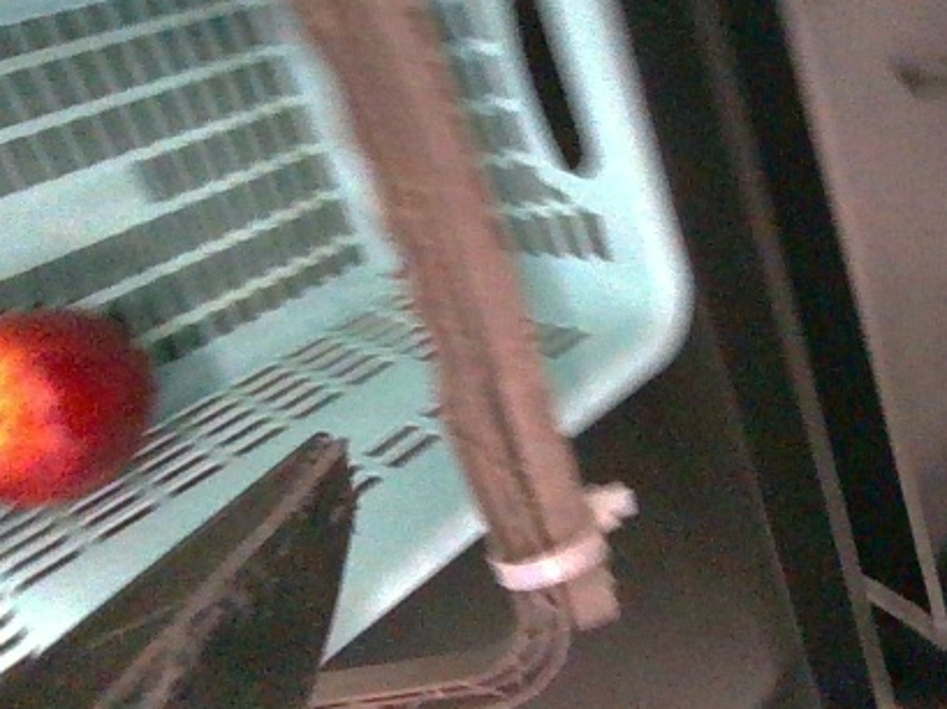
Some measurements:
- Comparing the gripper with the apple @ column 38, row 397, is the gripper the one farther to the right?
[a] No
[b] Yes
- b
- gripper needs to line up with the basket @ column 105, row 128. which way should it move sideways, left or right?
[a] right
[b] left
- b
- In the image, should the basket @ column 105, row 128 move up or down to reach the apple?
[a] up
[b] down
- b
